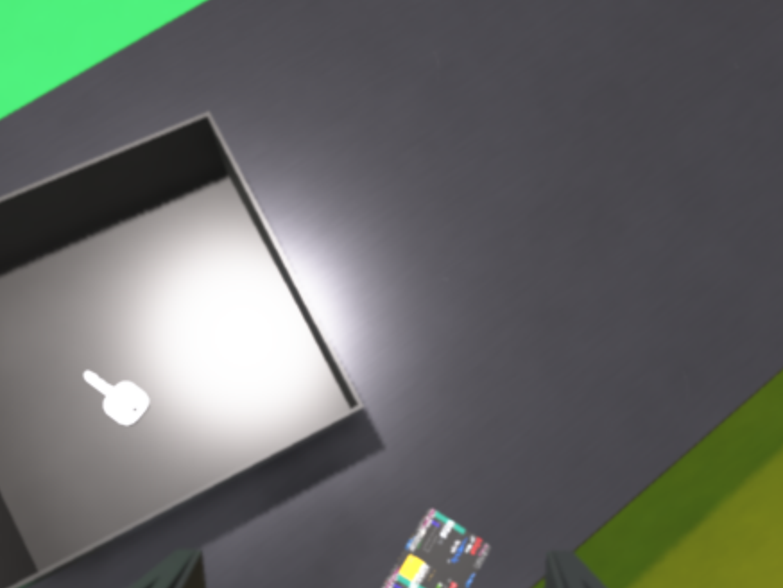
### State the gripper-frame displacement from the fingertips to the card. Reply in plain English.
1.5 cm right, 20.9 cm down and 29.3 cm forward to get there.

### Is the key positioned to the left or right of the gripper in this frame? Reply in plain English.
The key? left.

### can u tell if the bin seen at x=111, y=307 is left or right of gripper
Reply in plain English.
For the bin, it's left.

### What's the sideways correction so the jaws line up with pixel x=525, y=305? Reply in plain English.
9.1 cm right, approximately.

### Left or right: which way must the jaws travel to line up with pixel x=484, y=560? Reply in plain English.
Right, that's it.

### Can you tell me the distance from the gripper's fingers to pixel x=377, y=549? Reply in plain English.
About 35.3 cm.

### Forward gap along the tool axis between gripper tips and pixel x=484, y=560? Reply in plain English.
Estimated 30.5 cm.

